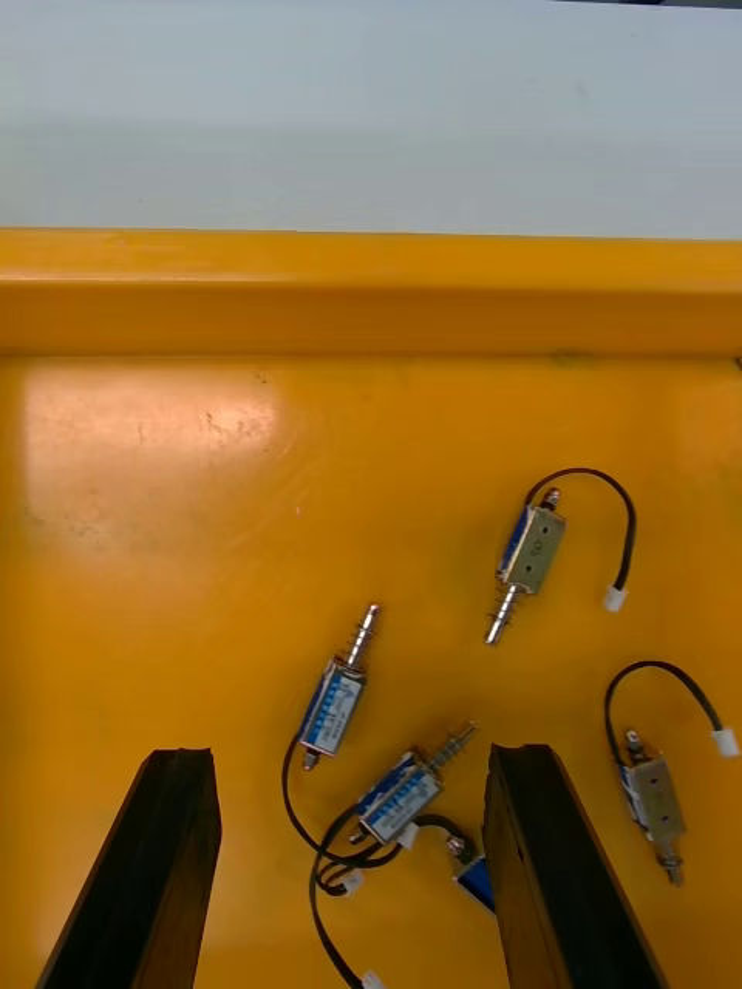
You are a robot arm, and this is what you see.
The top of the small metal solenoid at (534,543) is 0.7 in above the table.
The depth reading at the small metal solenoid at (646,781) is 8.5 in.
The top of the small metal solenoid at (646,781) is 0.7 in above the table.
